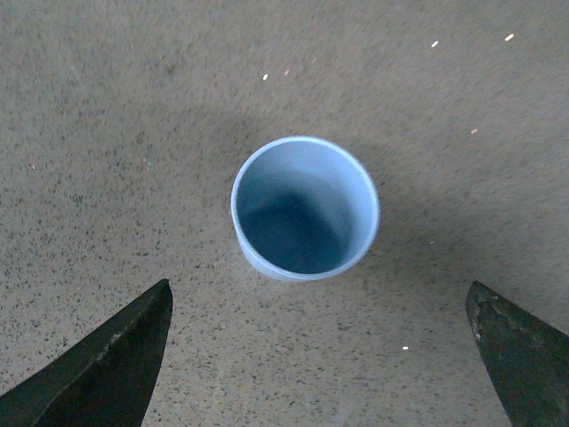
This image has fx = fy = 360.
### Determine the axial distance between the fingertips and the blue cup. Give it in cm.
Roughly 15.3 cm.

